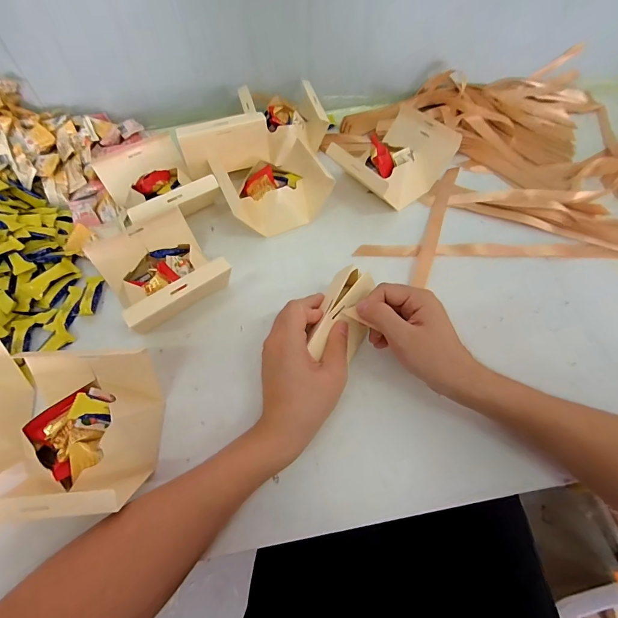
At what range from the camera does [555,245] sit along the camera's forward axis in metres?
0.513

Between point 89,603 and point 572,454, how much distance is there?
41.3 centimetres

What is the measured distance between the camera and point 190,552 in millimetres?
277

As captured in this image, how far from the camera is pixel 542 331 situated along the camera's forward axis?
1.444 feet

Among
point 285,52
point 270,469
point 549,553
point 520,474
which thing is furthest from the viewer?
point 549,553

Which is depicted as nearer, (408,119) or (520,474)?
(520,474)

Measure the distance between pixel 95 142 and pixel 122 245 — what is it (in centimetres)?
24.6

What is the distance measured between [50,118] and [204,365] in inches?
20.42

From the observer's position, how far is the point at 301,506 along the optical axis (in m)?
0.340

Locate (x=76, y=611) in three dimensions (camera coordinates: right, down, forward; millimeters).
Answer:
(-160, 207, 234)

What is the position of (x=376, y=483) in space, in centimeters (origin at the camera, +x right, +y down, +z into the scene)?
(7.0, 18.1, 35.2)

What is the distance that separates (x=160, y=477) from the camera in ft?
1.128

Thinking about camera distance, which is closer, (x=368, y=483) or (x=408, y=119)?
(x=368, y=483)

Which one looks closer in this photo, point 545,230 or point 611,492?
point 611,492

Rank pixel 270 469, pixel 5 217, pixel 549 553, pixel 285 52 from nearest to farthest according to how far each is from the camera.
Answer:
pixel 270 469
pixel 5 217
pixel 285 52
pixel 549 553

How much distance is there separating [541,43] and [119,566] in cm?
124.9

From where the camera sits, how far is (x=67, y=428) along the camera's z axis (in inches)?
12.81

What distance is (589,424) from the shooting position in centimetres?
31.0

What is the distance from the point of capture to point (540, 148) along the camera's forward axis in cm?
60.5

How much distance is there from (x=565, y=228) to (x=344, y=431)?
0.461m

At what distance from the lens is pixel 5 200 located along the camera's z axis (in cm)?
49.1

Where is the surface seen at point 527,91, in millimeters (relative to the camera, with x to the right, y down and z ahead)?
(425, -423, 663)

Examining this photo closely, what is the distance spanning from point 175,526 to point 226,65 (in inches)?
26.65
